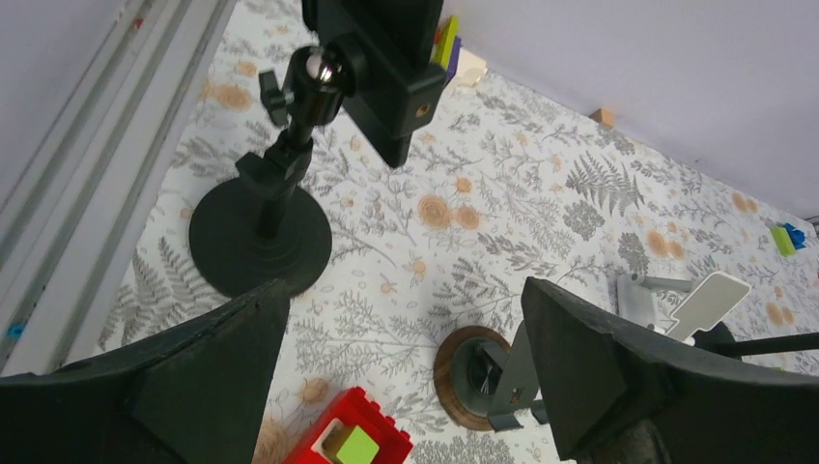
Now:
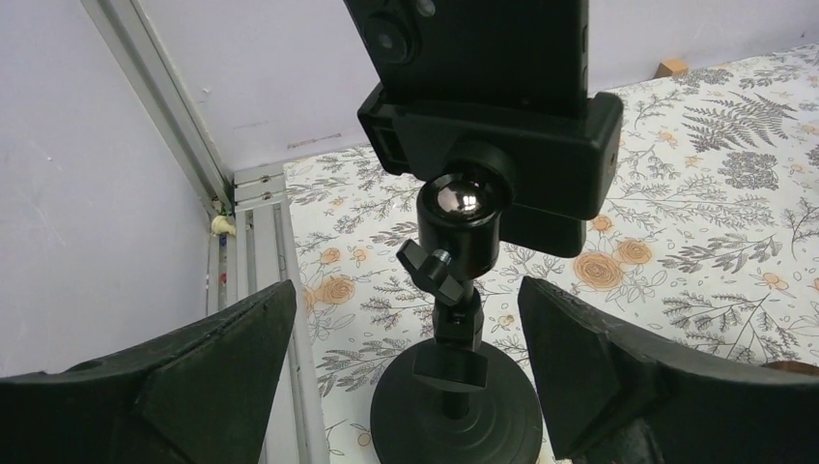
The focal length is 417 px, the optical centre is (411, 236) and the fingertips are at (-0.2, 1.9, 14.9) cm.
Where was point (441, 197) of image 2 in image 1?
[310, 59]
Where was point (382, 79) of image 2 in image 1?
out of view
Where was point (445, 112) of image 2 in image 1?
[351, 9]
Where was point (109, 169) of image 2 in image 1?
out of view
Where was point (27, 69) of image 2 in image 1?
out of view
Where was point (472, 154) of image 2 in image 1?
[346, 47]
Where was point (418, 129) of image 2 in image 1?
[332, 7]
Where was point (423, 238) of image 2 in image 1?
[285, 78]
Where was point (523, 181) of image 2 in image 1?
[369, 86]
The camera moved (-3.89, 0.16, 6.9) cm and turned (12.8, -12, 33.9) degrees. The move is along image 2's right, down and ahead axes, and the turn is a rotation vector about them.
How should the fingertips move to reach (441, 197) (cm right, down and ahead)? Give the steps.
Match in image 1: (310, 59)
Lens distortion: small
Corrected for the turn = (310, 59) rotated by (-12.8, 12, -33.9) degrees = (350, 214)
Shift in x = 350 - 441 = -91 px
Pixels from centre = 350 - 411 = -61 px
Depth = (focal length · move right - pixels from centre · move ahead) / shift = (417 · (-3.89) - (-61) · 6.9) / (-91) = (-1622.13 - (-420.9)) / (-91) = -1201.23 / (-91) = 13.2 cm
Right of the camera = (x - centre x) · depth / focal length = (441 - 411) · 13.2 / 417 = 0.9 cm
Down from the camera = (y - centre y) · depth / focal length = (197 - 236) · 13.2 / 417 = -1.2 cm
Offset = (right, down, depth) - fingertips = (0.9, -1.2, 13.2) - (-0.2, 1.9, 14.9) = (1.1, -3.1, -1.7) cm
Would the fingertips close on that exact spot? no
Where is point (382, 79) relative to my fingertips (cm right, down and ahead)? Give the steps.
Match in image 1: out of view, so can't triangulate
Depth ≈ 14.8 cm
Right of the camera = (x - centre x) · depth / focal length = (382 - 411) · 14.8 / 417 = -1.0 cm
Down from the camera = (y - centre y) · depth / focal length = (79 - 236) · 14.8 / 417 = -5.6 cm
Offset = (right, down, depth) - fingertips = (-1.0, -5.6, 14.8) - (-0.2, 1.9, 14.9) = (-0.8, -7.5, -0.1) cm
Would the fingertips close on that exact spot? no
